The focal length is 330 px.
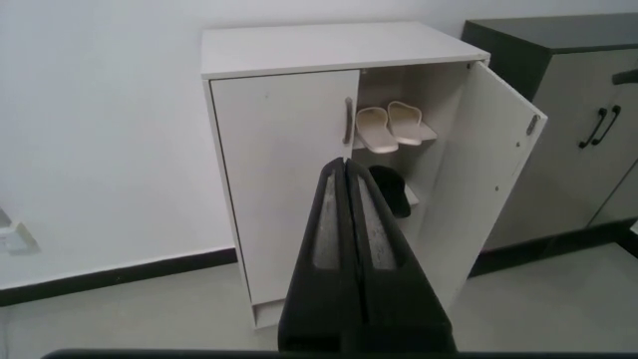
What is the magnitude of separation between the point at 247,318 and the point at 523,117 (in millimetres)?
848

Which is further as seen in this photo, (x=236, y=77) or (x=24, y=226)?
(x=24, y=226)

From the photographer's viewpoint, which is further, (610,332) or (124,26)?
(610,332)

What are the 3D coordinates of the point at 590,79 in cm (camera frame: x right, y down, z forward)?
(56.6, -21.5, 67.9)

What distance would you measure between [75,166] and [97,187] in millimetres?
73

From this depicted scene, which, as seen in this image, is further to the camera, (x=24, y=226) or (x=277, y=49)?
(x=24, y=226)

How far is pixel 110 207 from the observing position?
850 millimetres

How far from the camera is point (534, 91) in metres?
0.653

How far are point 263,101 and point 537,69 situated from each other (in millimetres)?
538

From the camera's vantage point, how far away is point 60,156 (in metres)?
0.738

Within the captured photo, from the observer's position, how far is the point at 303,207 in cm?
66.4

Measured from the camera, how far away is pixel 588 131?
78.2 centimetres

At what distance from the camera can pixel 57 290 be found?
957 mm

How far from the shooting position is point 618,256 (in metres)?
1.197

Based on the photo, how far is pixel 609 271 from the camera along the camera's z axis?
1152 mm

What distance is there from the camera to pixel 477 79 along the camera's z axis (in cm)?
58.8

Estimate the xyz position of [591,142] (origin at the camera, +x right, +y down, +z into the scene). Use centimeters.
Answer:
(67.2, -10.0, 80.2)

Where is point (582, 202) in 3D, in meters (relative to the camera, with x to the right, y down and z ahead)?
(0.803, 0.061, 0.991)

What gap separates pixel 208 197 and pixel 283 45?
0.510 m

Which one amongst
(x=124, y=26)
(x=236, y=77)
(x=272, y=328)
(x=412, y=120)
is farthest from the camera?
(x=272, y=328)

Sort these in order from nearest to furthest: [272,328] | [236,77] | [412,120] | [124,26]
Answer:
[236,77] < [124,26] < [412,120] < [272,328]

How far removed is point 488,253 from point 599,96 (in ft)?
1.669

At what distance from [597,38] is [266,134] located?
0.717 m
